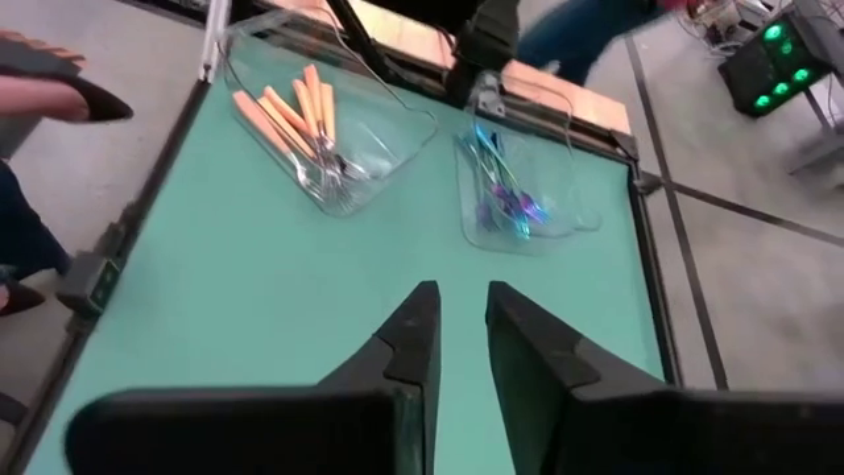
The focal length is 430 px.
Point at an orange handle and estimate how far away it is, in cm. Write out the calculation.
Pixel: (251, 111)
Opposite edges: (235, 92), (286, 153)
Apparent span = √((286 - 235)² + (153 - 92)²) = 80 px
Physical span ≈ 11.4 cm
Distance from the camera = focal length × physical span / apparent span = 430 × 11.4 / 80 = 61.3 cm
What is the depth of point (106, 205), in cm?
122.4
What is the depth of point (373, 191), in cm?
60.1
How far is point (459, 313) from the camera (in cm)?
56.6
